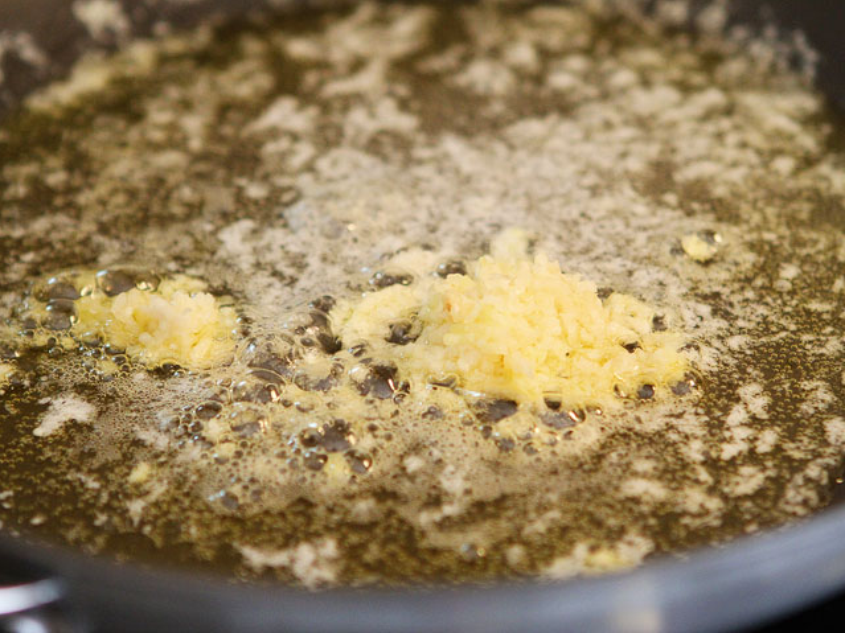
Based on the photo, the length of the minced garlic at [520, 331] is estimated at 55 mm.
